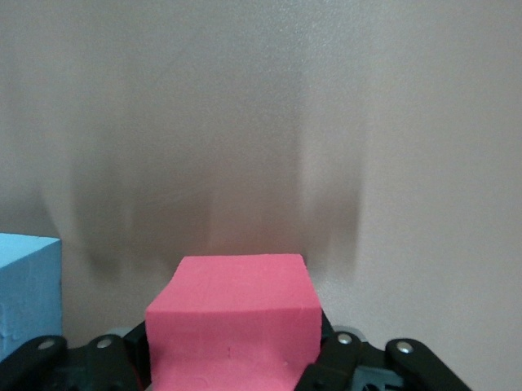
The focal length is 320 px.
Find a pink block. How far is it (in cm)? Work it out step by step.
Pixel: (232, 323)
Opposite edges: (146, 322), (320, 322)
Apparent size = 320 - 146 = 174 px
Actual size ≈ 6.1 cm
Distance = focal length · actual size / apparent size = 320 · 6.1 / 174 = 11.2 cm
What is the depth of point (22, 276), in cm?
13.7
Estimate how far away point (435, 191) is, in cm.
15.9
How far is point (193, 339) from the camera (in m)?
0.109
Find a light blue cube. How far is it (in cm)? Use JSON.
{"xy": [29, 258], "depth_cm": 14.1}
